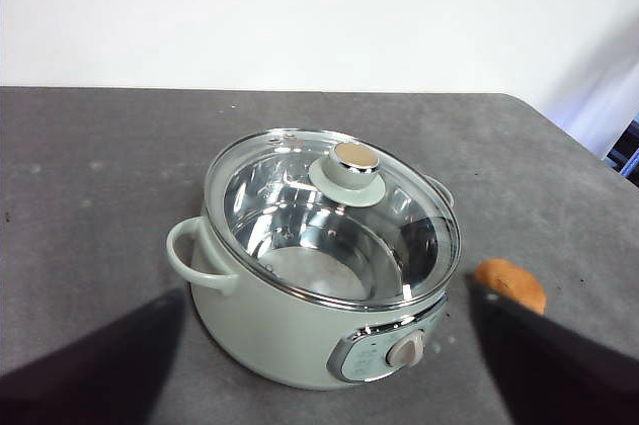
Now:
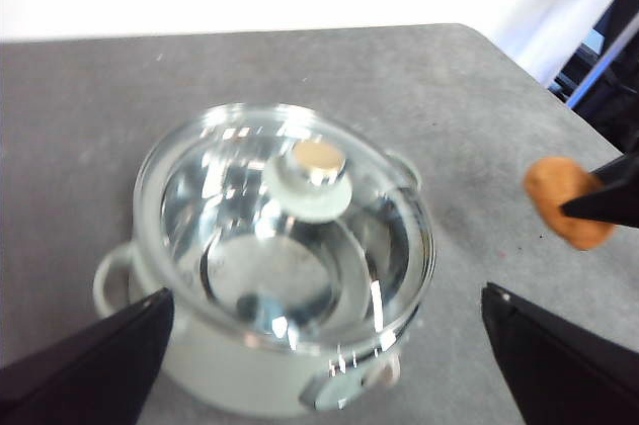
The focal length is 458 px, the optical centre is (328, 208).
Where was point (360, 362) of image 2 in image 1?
[383, 328]
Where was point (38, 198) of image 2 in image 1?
[125, 201]
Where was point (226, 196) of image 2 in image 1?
[279, 206]
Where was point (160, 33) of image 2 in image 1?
[236, 89]
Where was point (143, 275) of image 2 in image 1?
[206, 242]
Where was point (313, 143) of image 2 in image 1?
[353, 144]
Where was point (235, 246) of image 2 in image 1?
[282, 252]
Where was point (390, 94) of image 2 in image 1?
[434, 147]
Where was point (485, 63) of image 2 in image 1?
[529, 128]
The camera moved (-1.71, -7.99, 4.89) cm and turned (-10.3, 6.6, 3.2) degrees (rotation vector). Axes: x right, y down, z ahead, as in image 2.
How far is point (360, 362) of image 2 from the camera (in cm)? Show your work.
Match in image 1: (383, 328)
Lens distortion: small
Corrected for the turn = (383, 328) rotated by (10.3, -6.6, -3.2) degrees = (333, 241)
Parallax in y = 241 − 362 = -121 px
Pixels from centre = 241 − 208 = 33 px
Depth = (focal length × move down − pixels from centre × move ahead) ÷ parallax = (458 × (-7.99) − 33 × 4.89) ÷ (-121) = (-3659.42 − 161.37) ÷ (-121) = -3820.79 ÷ (-121) = 31.6 cm
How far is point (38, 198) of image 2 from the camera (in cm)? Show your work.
Match in image 1: (125, 201)
Lens distortion: small
Corrected for the turn = (125, 201) rotated by (10.3, -6.6, -3.2) degrees = (51, 128)
Parallax in y = 128 − 198 = -70 px
Pixels from centre = 128 − 208 = -80 px
Depth = (focal length × move down − pixels from centre × move ahead) ÷ parallax = (458 × (-7.99) − (-80) × 4.89) ÷ (-70) = (-3659.42 − (-391.2)) ÷ (-70) = -3268.22 ÷ (-70) = 46.7 cm
